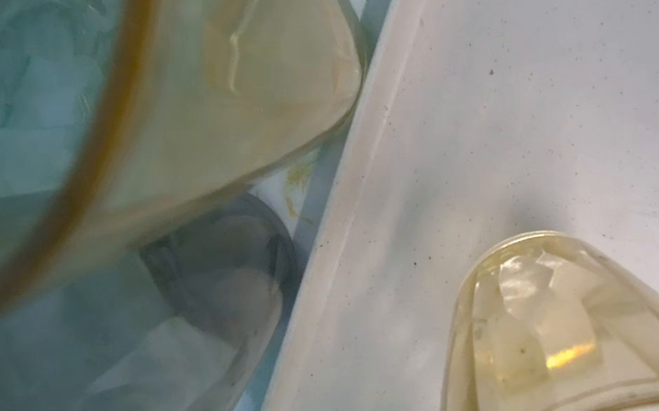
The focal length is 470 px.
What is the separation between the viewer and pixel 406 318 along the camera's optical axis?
18.1cm

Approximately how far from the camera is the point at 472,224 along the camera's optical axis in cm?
16.7

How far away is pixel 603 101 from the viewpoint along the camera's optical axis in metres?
0.147

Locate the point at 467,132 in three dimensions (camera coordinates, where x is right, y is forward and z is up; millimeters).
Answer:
(50, 161, 24)

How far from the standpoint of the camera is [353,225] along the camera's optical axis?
17.9cm

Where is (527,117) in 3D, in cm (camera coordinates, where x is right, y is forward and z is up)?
(7.0, 15.5, 2.9)

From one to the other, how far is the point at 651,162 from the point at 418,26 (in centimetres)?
9.2

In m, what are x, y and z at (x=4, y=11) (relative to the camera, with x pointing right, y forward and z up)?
(-0.112, 0.205, 0.064)

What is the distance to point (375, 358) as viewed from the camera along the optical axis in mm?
188

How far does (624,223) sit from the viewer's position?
0.496ft

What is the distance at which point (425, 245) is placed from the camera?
0.173 m

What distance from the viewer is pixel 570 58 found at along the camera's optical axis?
148 mm

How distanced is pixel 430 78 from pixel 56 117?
0.468ft

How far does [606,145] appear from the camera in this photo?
0.487ft

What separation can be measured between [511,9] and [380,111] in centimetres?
5.4
